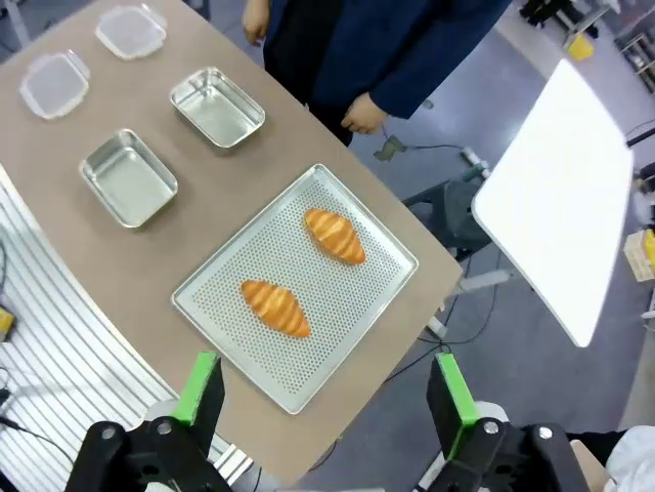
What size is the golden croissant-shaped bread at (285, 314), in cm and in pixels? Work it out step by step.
Real span ≈ 13.7 cm
Opposite edges: (251, 280), (306, 336)
Apparent span = √((306 - 251)² + (336 - 280)²) = 78 px
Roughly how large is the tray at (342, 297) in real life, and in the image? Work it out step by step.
Real span ≈ 40.4 cm
Opposite edges: (229, 359), (373, 215)
Apparent span = √((373 - 229)² + (359 - 215)²) = 204 px
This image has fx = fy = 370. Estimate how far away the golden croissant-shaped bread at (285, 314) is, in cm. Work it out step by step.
Distance = focal length × real span / apparent span = 370 × 13.7 / 78 = 65.0 cm
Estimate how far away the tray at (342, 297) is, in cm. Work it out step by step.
Distance = focal length × real span / apparent span = 370 × 40.4 / 204 = 73.3 cm
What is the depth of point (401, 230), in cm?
79.0
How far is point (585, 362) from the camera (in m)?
2.09
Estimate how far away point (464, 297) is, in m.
1.86
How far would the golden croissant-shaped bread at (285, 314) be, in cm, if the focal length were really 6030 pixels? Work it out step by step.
Distance = focal length × real span / apparent span = 6030 × 13.7 / 78 = 1059.1 cm
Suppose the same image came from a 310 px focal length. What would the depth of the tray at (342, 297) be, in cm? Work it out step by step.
Distance = focal length × real span / apparent span = 310 × 40.4 / 204 = 61.4 cm
